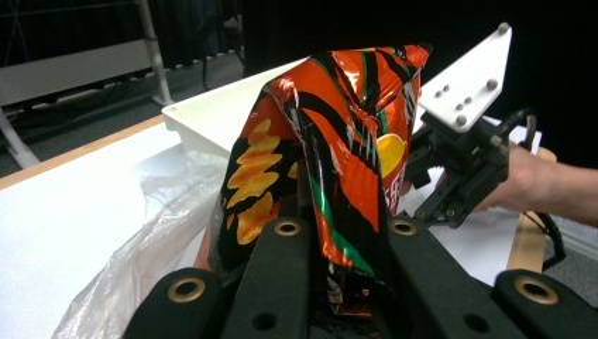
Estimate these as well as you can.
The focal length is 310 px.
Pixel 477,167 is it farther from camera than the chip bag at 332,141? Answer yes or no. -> Yes.
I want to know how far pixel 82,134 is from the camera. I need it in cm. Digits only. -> 158.6
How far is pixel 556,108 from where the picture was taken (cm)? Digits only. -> 106.3
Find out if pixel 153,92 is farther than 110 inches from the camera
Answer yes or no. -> No.
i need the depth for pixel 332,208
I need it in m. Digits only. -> 0.073
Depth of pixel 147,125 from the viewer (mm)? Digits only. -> 518
